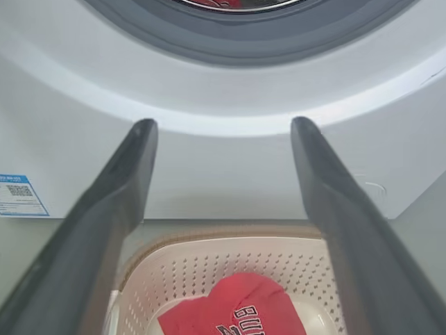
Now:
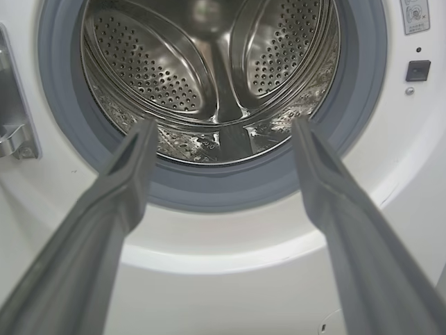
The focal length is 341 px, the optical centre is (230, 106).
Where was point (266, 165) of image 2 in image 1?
[292, 14]
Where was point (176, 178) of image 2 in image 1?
[175, 15]
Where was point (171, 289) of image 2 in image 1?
[158, 148]
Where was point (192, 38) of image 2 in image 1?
out of view
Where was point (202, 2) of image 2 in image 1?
out of view
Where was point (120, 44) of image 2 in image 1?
out of view
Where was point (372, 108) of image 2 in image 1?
out of view
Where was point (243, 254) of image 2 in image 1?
[247, 118]
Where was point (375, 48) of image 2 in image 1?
out of view
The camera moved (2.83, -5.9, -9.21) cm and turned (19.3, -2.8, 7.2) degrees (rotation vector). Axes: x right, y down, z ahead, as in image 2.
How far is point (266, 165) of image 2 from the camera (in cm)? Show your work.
Same point in image 1: (292, 14)
Lens distortion: small
Without the rotation = (292, 14) rotated by (-19.3, 2.8, -7.2) degrees = (302, 123)
Disparity in y = 123 − 165 = -42 px
Pixels from centre = 123 − 106 = 17 px
Depth = (focal length × move down − pixels from centre × move ahead) ÷ disparity = (341 × (-5.9) − 17 × (-9.21)) ÷ (-42) = (-2011.9 − (-156.57)) ÷ (-42) = -1855.33 ÷ (-42) = 44.2 cm
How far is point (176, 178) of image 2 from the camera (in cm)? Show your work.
Same point in image 1: (175, 15)
Lens distortion: small
Without the rotation = (175, 15) rotated by (-19.3, 2.8, -7.2) degrees = (190, 138)
Disparity in y = 138 − 178 = -40 px
Pixels from centre = 138 − 106 = 32 px
Depth = (focal length × move down − pixels from centre × move ahead) ÷ disparity = (341 × (-5.9) − 32 × (-9.21)) ÷ (-40) = (-2011.9 − (-294.72)) ÷ (-40) = -1717.18 ÷ (-40) = 42.9 cm
